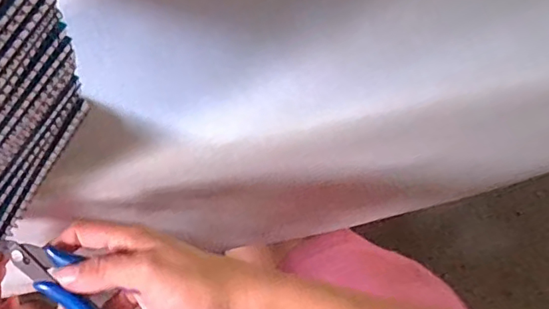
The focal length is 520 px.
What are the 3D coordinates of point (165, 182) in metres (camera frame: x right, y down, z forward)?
(-0.082, 0.021, 0.382)

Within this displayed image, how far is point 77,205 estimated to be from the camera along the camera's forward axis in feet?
1.168

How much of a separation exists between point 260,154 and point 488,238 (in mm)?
1008

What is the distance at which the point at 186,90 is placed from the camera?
38.7 centimetres

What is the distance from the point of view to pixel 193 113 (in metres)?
0.379

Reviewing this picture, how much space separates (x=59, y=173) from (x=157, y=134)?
0.246ft

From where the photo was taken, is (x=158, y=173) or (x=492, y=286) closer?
(x=158, y=173)

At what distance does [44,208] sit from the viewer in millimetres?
341

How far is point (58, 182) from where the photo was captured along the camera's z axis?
0.344m

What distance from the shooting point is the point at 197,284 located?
0.968ft

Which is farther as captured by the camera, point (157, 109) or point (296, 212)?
point (296, 212)

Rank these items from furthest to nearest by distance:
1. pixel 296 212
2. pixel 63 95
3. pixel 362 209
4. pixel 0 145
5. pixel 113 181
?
pixel 362 209
pixel 296 212
pixel 113 181
pixel 63 95
pixel 0 145

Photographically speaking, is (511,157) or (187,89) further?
(511,157)

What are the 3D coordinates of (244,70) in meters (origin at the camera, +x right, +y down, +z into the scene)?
(-0.025, -0.064, 0.411)

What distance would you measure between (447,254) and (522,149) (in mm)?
762

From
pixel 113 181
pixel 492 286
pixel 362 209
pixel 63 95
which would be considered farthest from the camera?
pixel 492 286

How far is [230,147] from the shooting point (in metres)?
0.383

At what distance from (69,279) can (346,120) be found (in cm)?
22.9

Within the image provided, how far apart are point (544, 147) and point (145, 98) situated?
38.7 cm

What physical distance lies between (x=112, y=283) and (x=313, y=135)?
18.8 centimetres

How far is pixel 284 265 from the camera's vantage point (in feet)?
1.799

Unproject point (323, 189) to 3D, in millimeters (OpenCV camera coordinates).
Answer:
(38, 31, 483)

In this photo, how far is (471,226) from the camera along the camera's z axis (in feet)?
4.169
